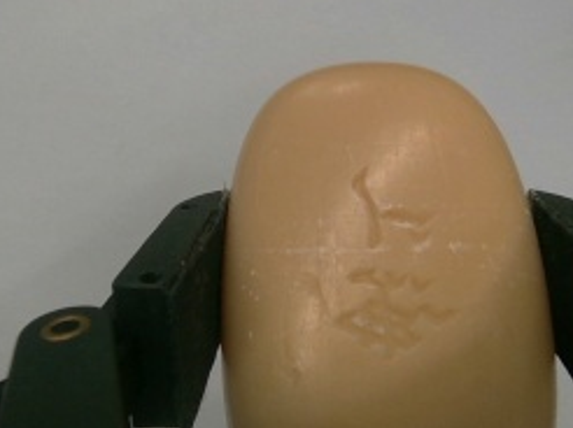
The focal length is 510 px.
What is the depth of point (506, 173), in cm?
8.8
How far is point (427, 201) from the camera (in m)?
0.081
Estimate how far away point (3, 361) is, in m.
0.173
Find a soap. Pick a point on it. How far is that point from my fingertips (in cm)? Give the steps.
Where the fingertips would meet: pixel (367, 231), depth ≈ 11.4 cm
Soap: pixel (387, 340), depth ≈ 7.2 cm
Forward = object depth - fingertip depth = 7.2 - 11.4 = -4.2 cm
Right of the fingertips ≈ 0.0 cm
Down from the fingertips ≈ 1.3 cm
Straight-line distance = √(forward² + right² + down²) = √((-4.2)² + 0.0² + 1.3²) = 4.4 cm
